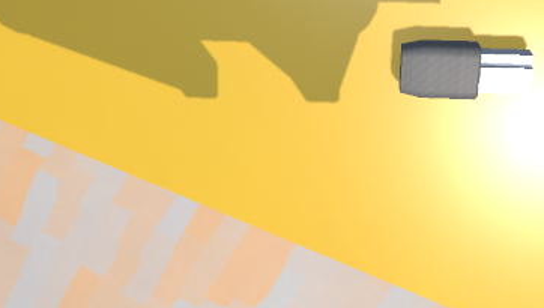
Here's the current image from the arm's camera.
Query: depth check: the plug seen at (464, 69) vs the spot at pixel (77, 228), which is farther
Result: spot at pixel (77, 228)
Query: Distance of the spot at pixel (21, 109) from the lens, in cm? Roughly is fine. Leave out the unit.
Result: 27
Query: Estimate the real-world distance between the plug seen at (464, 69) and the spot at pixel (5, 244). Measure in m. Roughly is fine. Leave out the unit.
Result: 0.17
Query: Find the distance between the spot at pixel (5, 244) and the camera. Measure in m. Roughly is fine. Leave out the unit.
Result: 0.29
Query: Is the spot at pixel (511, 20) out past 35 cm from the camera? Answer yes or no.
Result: No.
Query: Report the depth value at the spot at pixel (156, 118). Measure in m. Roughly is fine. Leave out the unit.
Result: 0.27
